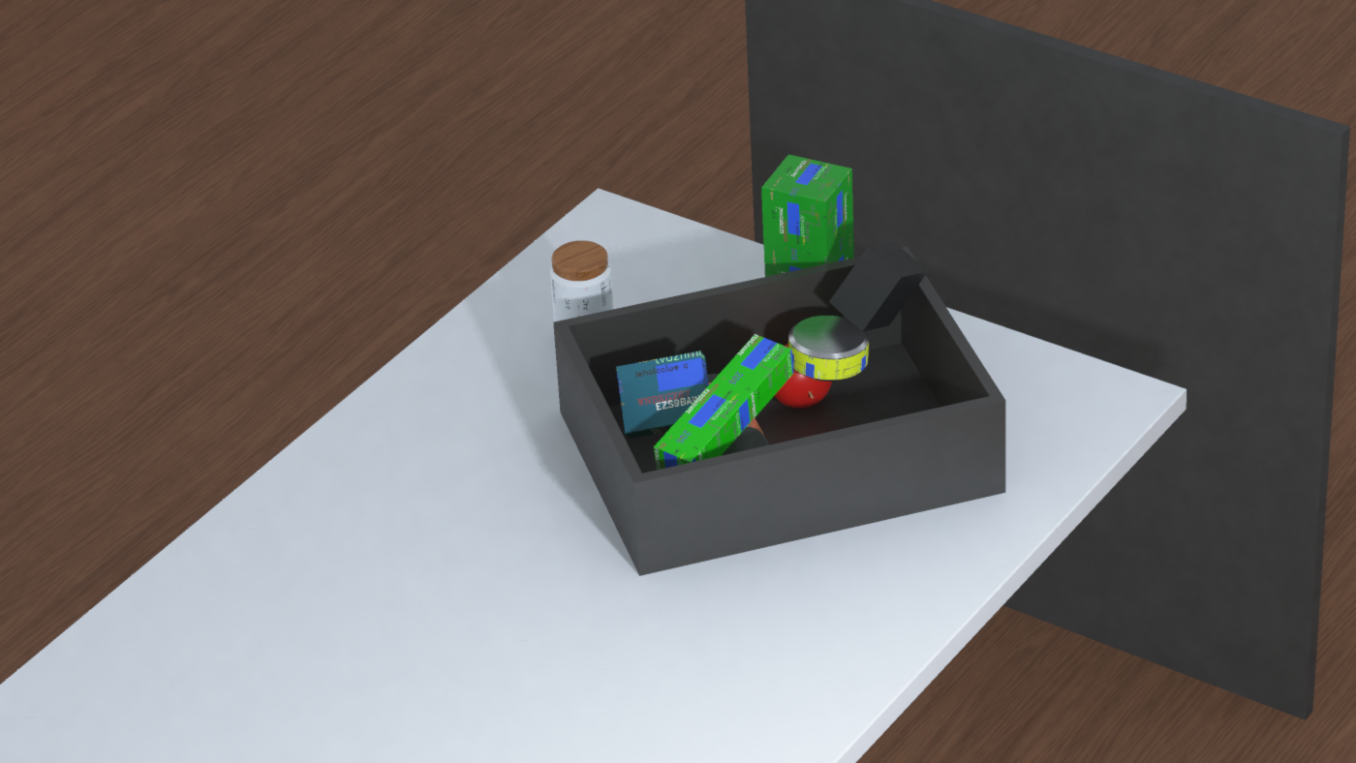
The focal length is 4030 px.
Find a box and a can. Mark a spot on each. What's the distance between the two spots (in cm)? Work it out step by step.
Box: at (726, 404), depth ≈ 416.1 cm
Can: at (828, 349), depth ≈ 424.3 cm
Difference across the image ≈ 12.3 cm
Depth difference = 424.3 - 416.1 = 8.2 cm
Total distance = sqrt(difference across the image^2 + depth difference^2) = sqrt(12.3^2 + 8.2^2) = 14.8 cm
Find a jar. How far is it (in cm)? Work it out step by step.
Pixel: (580, 280)
Edges: (578, 240), (583, 314)
Apparent size = sqrt((583 - 578)^2 + (314 - 240)^2) = 74 px
Real size ≈ 8.2 cm
Distance = focal length * real size / apparent size = 4030 * 8.2 / 74 = 446.6 cm
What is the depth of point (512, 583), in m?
4.126
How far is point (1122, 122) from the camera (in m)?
4.648
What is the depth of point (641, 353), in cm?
433.2
